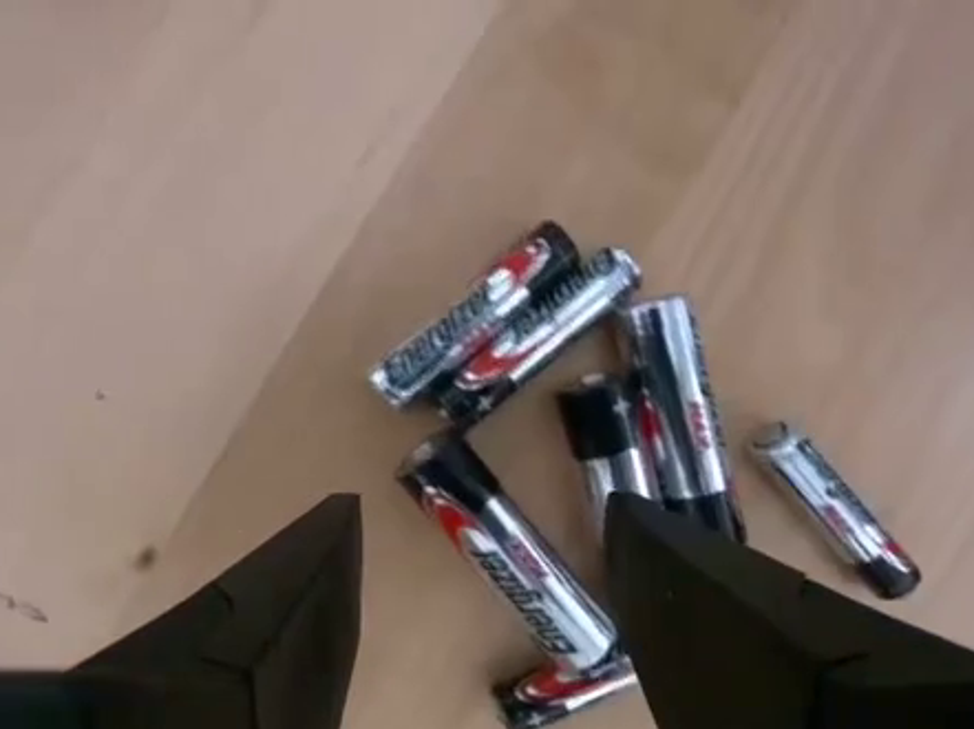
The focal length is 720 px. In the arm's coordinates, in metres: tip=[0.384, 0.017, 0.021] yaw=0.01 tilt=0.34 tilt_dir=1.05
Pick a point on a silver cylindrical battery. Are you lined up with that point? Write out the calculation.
Silver cylindrical battery: pixel (597, 418)
Going straight down, the gripper lands at: (465, 512)
Gap right in the picture ≈ 0.023 m
Gap up in the picture ≈ 0.016 m
Picture right, in the arm's axes = (cos(yaw), sin(yaw)) = (cos(0.01), sin(0.01)) = (1.000, 0.010)
Picture up, in the arm's axes = (-sin(yaw), cos(yaw)) = (-0.010, 1.000)
Move = gap right × picture right + gap up × picture up = 0.023 × (1.000, 0.010) + 0.016 × (-0.010, 1.000) = (0.023, 0.016) m
Target = tip + move = (0.384, 0.017) + (0.023, 0.016) = (0.407, 0.033) m
Length of the move = √(0.023² + 0.016²) = 0.028 m
Lined up (within 0.02 m)? 0.028 ≥ 0.02, so no
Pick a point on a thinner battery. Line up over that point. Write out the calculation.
Thinner battery: pixel (537, 263)
Going straight down, the gripper lands at: (465, 512)
Gap right in the picture ≈ 0.013 m
Gap up in the picture ≈ 0.043 m
Picture right, in the arm's axes = (cos(yaw), sin(yaw)) = (cos(0.01), sin(0.01)) = (1.000, 0.010)
Picture up, in the arm's axes = (-sin(yaw), cos(yaw)) = (-0.010, 1.000)
Move = gap right × picture right + gap up × picture up = 0.013 × (1.000, 0.010) + 0.043 × (-0.010, 1.000) = (0.013, 0.043) m
Target = tip + move = (0.384, 0.017) + (0.013, 0.043) = (0.397, 0.060) m
Length of the move = √(0.013² + 0.043²) = 0.045 m
Lined up before the move (within 0.02 m)? 0.045 ≥ 0.02, so no
